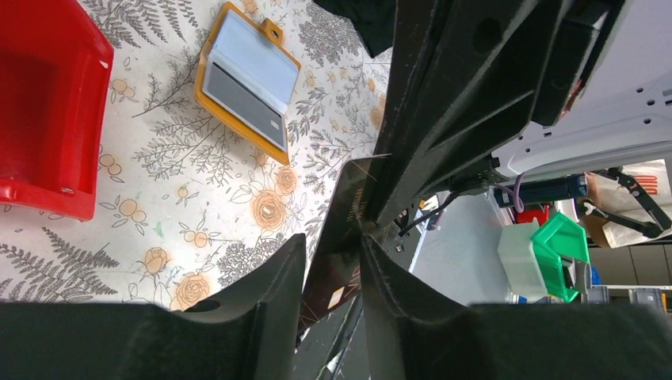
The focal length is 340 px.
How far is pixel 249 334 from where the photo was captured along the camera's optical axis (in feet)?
0.216

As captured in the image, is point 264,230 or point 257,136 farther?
point 264,230

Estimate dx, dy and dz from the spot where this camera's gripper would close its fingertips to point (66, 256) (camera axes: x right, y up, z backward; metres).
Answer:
(-0.172, -0.022, -0.068)

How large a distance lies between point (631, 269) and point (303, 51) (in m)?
4.641

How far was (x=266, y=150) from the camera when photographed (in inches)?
11.92

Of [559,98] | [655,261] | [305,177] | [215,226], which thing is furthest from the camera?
[655,261]

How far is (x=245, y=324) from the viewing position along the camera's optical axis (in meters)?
0.063

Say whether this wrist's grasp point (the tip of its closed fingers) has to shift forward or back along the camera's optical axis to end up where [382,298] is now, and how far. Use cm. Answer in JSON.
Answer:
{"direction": "back", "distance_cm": 6.0}

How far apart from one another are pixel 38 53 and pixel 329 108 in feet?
0.949

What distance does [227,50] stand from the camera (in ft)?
1.060

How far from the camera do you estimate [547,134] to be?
39.6 centimetres

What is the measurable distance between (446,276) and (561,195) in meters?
0.415

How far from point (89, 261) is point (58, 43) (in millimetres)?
139

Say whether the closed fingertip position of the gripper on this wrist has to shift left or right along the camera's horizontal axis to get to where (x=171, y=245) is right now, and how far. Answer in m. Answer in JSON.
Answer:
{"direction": "left", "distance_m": 0.128}

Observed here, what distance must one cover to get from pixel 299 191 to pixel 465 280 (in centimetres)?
44.2

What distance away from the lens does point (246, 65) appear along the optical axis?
33.6 centimetres

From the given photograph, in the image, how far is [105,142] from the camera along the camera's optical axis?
0.244 m

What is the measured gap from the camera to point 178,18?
1.001ft

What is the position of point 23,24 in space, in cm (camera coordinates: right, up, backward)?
(-17.9, 9.7, -19.3)

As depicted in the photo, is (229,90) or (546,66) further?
(229,90)

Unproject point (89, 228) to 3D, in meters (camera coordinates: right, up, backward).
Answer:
(-0.168, -0.024, -0.229)

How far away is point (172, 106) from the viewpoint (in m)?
0.287

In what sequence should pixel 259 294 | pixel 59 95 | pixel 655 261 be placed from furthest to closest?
pixel 655 261 → pixel 59 95 → pixel 259 294

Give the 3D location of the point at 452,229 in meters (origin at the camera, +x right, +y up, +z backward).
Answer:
(0.219, -0.070, -0.652)

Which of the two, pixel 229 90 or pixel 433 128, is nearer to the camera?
pixel 433 128

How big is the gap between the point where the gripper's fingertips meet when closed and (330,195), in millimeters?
265

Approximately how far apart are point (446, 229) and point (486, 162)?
0.225 meters
